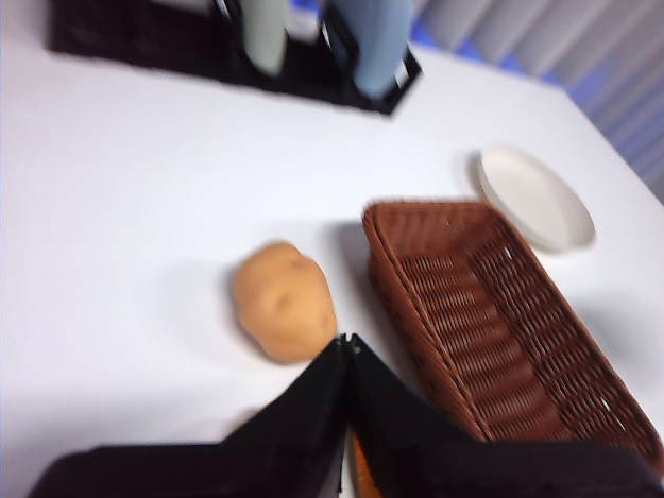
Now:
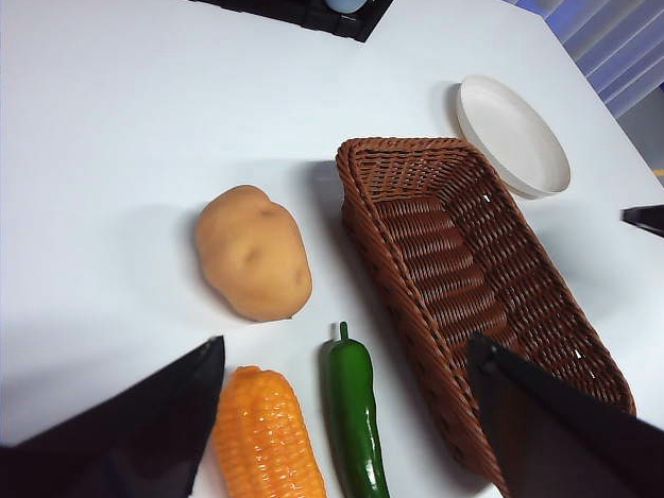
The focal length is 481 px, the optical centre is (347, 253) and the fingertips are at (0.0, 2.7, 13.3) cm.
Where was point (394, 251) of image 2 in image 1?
[416, 299]
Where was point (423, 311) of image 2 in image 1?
[443, 356]
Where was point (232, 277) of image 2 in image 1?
[264, 322]
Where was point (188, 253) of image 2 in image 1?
[225, 301]
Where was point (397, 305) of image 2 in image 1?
[420, 351]
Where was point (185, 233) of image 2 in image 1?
[222, 284]
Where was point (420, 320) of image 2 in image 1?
[441, 364]
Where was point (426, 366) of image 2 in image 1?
[447, 408]
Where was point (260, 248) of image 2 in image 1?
[290, 295]
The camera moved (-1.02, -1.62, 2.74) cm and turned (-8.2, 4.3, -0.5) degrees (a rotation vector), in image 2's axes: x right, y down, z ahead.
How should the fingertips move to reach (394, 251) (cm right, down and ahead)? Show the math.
In image 1: (416, 299)
Lens distortion: small
Corrected for the turn = (416, 299) rotated by (8.2, -4.3, 0.5) degrees = (379, 230)
Parallax in y = 230 − 251 = -21 px
Pixels from centre = 230 − 253 = -23 px
Depth = (focal length × move down − pixels from centre × move ahead) / parallax = (481 × (-1.62) − (-23) × 2.74) / (-21) = (-779.22 − (-63.02)) / (-21) = -716.2 / (-21) = 34.1 cm
Right of the camera = (x − centre x) × depth / focal length = (394 − 347) × 34.1 / 481 = 3.3 cm
Down from the camera = (y − centre y) × depth / focal length = (251 − 253) × 34.1 / 481 = -0.1 cm
From the fingertips = (right, down, depth) − fingertips = (3.3, -0.1, 34.1) − (0.0, 2.7, 13.3) = (3.3, -2.8, 20.8) cm
Between the fingers? no
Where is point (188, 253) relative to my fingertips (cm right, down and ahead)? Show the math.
In image 1: (225, 301)
Lens distortion: small
Corrected for the turn = (225, 301) rotated by (8.2, -4.3, 0.5) degrees = (186, 231)
Parallax in y = 231 − 253 = -22 px
Pixels from centre = 231 − 253 = -22 px
Depth = (focal length × move down − pixels from centre × move ahead) / parallax = (481 × (-1.62) − (-22) × 2.74) / (-22) = (-779.22 − (-60.28)) / (-22) = -718.94 / (-22) = 32.7 cm
Right of the camera = (x − centre x) × depth / focal length = (188 − 347) × 32.7 / 481 = -10.8 cm
Down from the camera = (y − centre y) × depth / focal length = (253 − 253) × 32.7 / 481 = 0.0 cm
From the fingertips = (right, down, depth) − fingertips = (-10.8, 0.0, 32.7) − (0.0, 2.7, 13.3) = (-10.8, -2.7, 19.4) cm
Between the fingers? no
